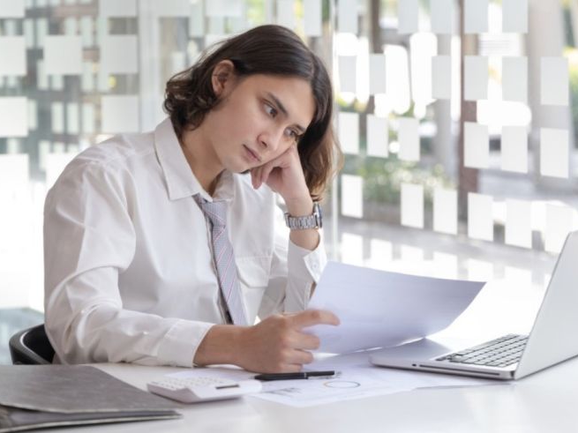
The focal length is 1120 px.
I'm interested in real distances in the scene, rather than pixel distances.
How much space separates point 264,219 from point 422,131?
171 cm

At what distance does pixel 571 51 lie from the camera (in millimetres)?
3569

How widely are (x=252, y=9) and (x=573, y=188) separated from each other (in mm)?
1777

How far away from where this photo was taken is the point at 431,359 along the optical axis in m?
1.98

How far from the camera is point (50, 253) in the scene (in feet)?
7.06

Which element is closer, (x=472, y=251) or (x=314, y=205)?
(x=314, y=205)

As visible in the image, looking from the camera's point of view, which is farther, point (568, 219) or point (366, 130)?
point (366, 130)

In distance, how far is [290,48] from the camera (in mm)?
2406

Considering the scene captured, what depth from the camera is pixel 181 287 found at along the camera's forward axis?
2391 millimetres

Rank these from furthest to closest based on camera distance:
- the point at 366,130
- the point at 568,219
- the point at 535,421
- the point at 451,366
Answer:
the point at 366,130, the point at 568,219, the point at 451,366, the point at 535,421

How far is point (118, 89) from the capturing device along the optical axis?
457cm

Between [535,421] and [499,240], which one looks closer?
[535,421]

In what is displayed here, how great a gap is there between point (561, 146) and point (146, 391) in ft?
7.27

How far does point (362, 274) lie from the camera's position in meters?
1.91

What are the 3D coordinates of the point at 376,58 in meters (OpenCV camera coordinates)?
(0.34, -0.62, 4.34)

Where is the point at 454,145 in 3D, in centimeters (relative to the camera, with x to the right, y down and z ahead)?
(61, -26, 413)

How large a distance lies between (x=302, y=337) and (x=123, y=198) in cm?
57

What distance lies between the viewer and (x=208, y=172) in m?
2.50

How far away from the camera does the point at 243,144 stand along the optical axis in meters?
2.38

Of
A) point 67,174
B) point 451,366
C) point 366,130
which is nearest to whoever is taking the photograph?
point 451,366

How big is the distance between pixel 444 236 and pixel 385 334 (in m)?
2.04

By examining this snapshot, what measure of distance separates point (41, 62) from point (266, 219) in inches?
81.5

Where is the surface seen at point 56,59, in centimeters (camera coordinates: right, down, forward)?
(-92, -62, 443)
